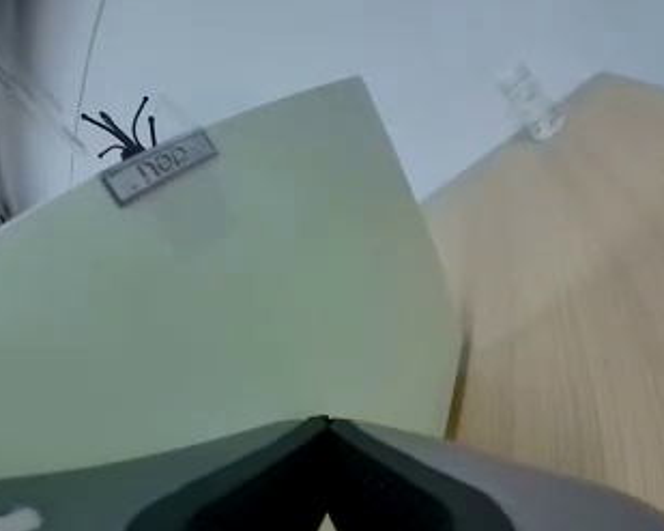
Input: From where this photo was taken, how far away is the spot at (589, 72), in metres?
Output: about 0.531 metres
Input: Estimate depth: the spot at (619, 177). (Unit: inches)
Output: about 11.6 inches
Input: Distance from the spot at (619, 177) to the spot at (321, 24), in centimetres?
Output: about 74.0 centimetres
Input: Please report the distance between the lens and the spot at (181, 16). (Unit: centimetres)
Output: about 80.9 centimetres
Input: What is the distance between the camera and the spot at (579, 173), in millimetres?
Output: about 368 millimetres
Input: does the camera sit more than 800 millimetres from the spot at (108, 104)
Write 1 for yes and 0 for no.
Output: 1
